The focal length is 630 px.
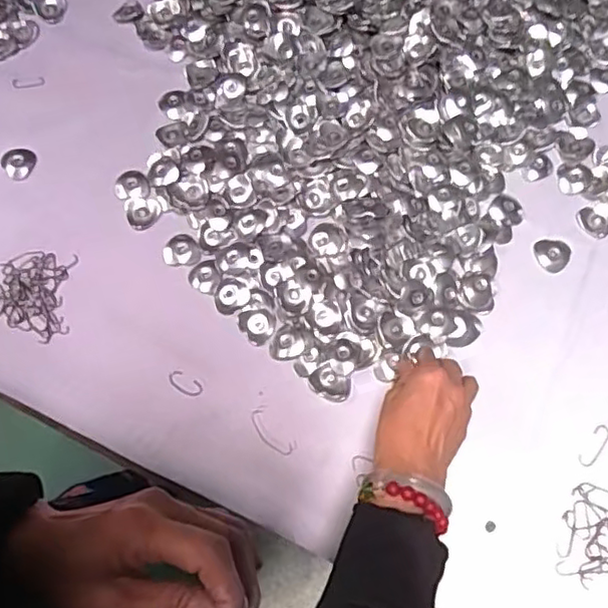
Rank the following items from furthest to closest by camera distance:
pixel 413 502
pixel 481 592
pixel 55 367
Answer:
pixel 55 367 → pixel 481 592 → pixel 413 502

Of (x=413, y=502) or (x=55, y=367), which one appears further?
(x=55, y=367)

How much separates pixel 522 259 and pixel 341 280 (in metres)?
0.19

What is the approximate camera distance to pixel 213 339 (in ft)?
2.00

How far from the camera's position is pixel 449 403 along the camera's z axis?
0.47 m

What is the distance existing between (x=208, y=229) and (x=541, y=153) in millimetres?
363

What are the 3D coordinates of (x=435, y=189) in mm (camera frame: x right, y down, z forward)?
(137, -119, 644)

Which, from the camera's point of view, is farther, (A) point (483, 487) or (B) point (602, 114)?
(B) point (602, 114)

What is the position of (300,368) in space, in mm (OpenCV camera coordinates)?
(-3, 60, 595)

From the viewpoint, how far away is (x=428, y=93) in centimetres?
67.2

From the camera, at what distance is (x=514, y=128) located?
2.190 feet

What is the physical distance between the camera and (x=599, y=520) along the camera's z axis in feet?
1.82

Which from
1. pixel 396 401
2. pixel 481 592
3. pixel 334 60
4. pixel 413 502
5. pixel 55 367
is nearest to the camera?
pixel 413 502

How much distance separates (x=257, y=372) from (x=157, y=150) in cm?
26.3

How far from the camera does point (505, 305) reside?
61.8 cm

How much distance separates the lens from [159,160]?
2.173 feet

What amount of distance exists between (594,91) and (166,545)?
2.158 ft

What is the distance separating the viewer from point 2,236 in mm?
635

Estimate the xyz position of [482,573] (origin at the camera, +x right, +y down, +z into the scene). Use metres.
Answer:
(0.152, 0.229, 0.541)

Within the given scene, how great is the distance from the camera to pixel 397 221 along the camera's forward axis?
63.0 cm

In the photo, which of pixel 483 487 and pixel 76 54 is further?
pixel 76 54

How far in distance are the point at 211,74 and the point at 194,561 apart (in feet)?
1.78

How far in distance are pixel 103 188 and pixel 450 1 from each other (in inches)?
17.76
